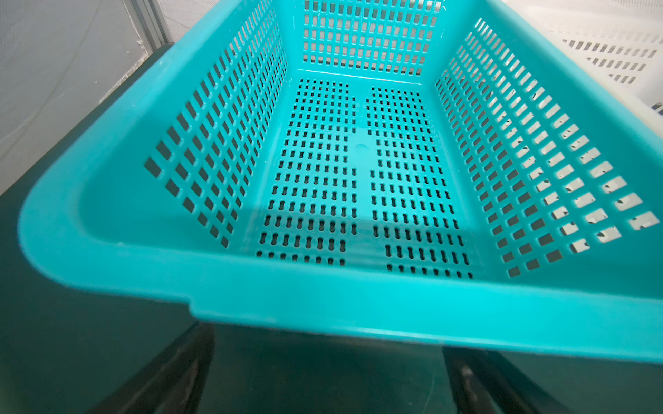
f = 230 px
Query: Work out how far left or right the teal basket near (362,168) is from the claw. [inches] Reply in plain English.
Result: About 1.5 inches to the right, I think.
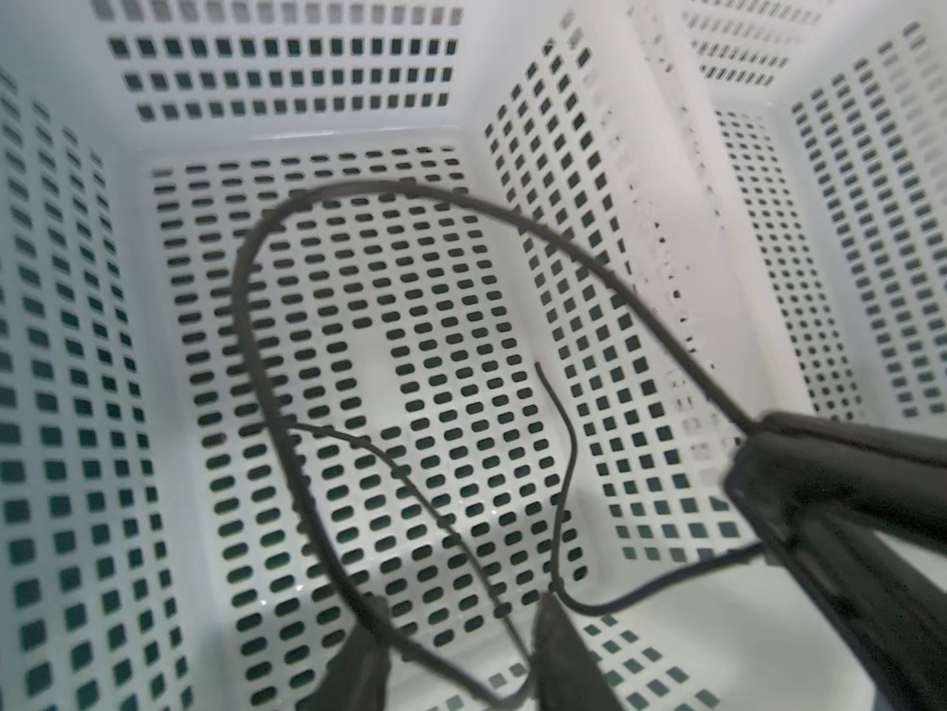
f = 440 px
Query: Work out how far left or right the white basket near (97,619) is from the claw. [inches] Reply in plain English.
Result: About 4.4 inches to the left, I think.
